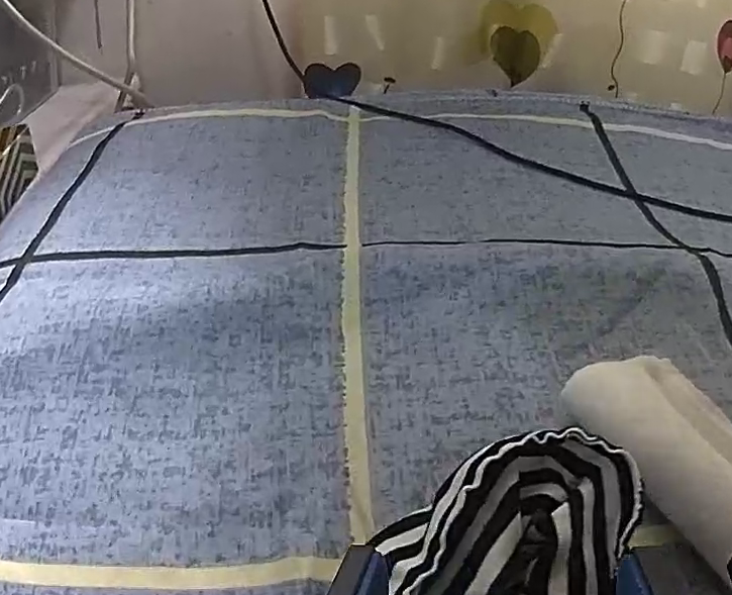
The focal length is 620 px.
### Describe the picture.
A gripper camera looks over a bed-like surface covered in blue-grey fabric with yellow and dark lines, with striped cloth and a white roll of fabric near the bottom and a wall with heart designs behind.

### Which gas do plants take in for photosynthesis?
Carbon dioxide

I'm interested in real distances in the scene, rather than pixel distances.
### how far is it the spot at column 359, row 411 to the spot at column 421, row 491
Use a full sentence.
Taking depth into account, the spot at column 359, row 411 and the spot at column 421, row 491 are 0.037 metres apart.

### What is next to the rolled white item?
A black and white striped cloth is next to it.

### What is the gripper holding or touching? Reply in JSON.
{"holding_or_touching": "black and white striped cloth"}

